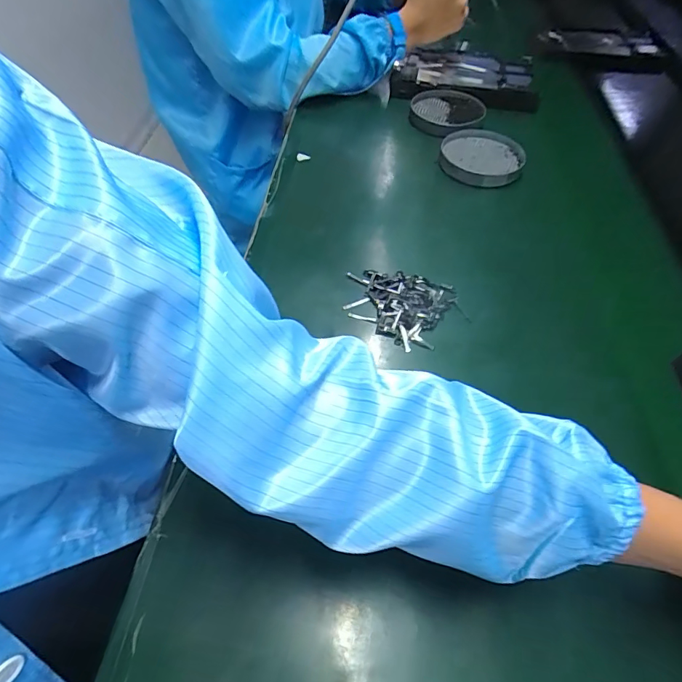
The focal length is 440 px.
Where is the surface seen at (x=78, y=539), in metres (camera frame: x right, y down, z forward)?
(-0.156, 0.118, 0.262)

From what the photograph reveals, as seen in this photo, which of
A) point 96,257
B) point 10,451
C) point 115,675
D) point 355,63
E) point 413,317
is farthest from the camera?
point 355,63

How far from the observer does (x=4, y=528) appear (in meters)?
0.219

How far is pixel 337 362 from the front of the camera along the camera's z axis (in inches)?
9.01

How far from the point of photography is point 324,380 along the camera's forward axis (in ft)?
0.720

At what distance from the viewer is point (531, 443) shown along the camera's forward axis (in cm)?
21.5

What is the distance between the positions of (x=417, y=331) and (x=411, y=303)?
33 mm

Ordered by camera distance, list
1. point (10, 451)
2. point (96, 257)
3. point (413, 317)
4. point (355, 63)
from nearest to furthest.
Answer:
point (96, 257), point (10, 451), point (413, 317), point (355, 63)

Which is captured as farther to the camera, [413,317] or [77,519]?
[413,317]

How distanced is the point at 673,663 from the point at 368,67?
851 mm

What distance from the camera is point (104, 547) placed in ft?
0.911

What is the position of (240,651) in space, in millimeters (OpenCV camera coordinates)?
(-62, 191, 270)

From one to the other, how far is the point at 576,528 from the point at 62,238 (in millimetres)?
253

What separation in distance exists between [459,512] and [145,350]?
156 mm

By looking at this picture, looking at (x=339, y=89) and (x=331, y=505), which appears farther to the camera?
(x=339, y=89)

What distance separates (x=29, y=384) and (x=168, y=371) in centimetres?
5.4

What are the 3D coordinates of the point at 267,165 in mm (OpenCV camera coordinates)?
(-141, -338, 845)

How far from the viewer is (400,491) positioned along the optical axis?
0.216 m

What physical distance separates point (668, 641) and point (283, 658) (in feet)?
0.819

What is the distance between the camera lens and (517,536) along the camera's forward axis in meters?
0.221

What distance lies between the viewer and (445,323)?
44.5 centimetres

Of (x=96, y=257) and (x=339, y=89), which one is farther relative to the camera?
(x=339, y=89)

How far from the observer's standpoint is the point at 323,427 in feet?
0.694
